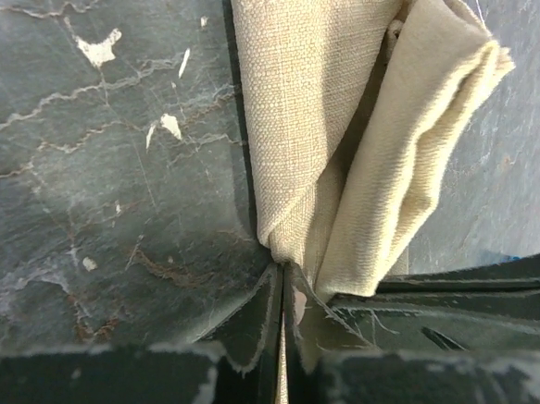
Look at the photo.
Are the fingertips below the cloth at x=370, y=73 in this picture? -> Yes
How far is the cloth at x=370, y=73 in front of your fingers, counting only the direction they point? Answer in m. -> About 0.059 m
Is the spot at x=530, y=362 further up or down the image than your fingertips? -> Down
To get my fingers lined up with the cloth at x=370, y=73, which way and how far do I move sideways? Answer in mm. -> Right 33 mm
